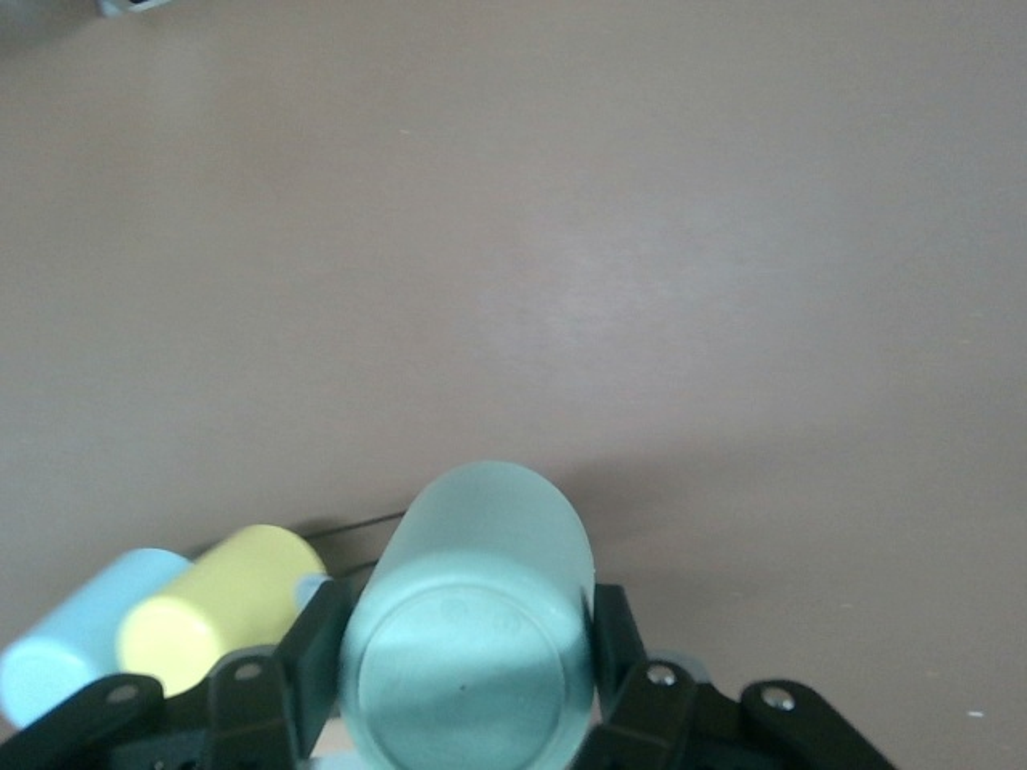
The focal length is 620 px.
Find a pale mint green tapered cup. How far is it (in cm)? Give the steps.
Position in the image: (469, 661)
Edge pixels: (353, 614), (587, 618)
Size in the image = sqrt((587 - 353)^2 + (618 - 614)^2) = 234 px
Actual size ≈ 5.0 cm
Distance from the camera = focal length * actual size / size in the image = 620 * 5.0 / 234 = 13.2 cm
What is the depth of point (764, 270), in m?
0.399
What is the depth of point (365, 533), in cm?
44.3
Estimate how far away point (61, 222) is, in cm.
47.1
